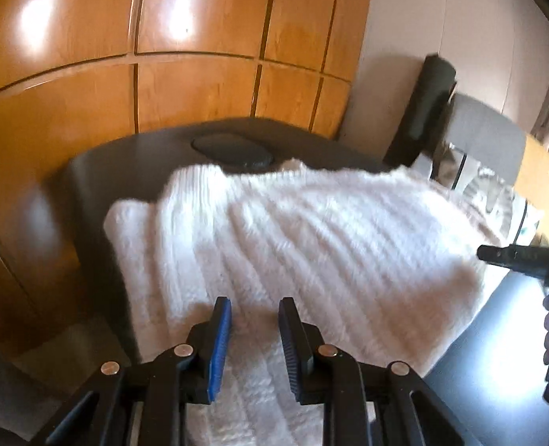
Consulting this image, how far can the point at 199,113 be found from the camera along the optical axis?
525 millimetres

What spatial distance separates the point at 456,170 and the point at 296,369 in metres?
0.919

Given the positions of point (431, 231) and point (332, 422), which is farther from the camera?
point (431, 231)

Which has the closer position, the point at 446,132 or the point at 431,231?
the point at 431,231

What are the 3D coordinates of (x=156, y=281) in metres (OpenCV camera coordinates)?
(-0.064, 0.032, 0.118)

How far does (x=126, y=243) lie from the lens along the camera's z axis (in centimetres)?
13.2

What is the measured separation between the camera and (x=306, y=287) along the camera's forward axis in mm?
138

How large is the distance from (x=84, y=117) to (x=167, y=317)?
44.4 centimetres

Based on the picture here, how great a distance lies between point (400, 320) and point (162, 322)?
143 millimetres

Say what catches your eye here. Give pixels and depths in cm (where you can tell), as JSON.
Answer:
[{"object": "glossy wooden wardrobe", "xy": [60, 81]}, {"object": "grey chair", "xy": [484, 129]}, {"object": "white ribbed fluffy sweater", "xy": [318, 232], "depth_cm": 17.7}, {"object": "dark padded table", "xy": [496, 359]}]

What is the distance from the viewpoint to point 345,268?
0.508ft

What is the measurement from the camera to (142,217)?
0.151m

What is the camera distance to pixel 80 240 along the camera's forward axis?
0.178 m

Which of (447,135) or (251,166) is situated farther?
(447,135)

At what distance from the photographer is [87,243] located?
0.578ft

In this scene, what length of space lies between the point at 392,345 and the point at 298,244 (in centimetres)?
9.2

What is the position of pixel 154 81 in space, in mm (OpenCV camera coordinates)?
(-237, -296, 392)

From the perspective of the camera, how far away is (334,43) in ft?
2.493
